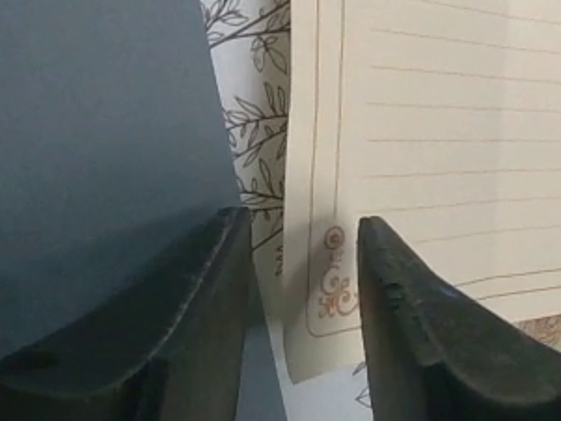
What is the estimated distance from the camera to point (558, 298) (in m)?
0.218

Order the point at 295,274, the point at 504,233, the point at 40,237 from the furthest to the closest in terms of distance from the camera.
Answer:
1. the point at 504,233
2. the point at 295,274
3. the point at 40,237

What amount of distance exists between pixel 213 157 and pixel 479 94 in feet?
0.252

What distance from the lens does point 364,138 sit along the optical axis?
6.66 inches

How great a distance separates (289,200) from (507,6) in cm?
8.1

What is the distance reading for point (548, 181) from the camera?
0.684ft

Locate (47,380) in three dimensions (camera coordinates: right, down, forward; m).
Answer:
(-0.022, 0.016, 0.070)

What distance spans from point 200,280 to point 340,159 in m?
0.069

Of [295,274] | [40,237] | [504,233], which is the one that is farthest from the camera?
[504,233]

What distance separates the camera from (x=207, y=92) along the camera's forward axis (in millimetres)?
147

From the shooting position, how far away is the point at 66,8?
0.128m

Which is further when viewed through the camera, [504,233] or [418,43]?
[504,233]

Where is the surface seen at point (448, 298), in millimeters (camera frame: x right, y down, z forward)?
(22, 12, 98)

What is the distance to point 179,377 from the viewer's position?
74 millimetres

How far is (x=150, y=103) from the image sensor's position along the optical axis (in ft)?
0.463

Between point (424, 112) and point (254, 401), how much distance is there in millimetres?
79

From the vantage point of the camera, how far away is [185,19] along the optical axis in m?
0.140

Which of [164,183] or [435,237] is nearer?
[164,183]

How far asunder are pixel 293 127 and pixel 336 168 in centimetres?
1.4

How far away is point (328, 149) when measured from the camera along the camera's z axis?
0.163 m

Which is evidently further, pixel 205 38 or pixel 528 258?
pixel 528 258

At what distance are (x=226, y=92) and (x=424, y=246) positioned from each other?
6.8 centimetres

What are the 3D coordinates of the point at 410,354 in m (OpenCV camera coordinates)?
(0.014, 0.015, 0.079)
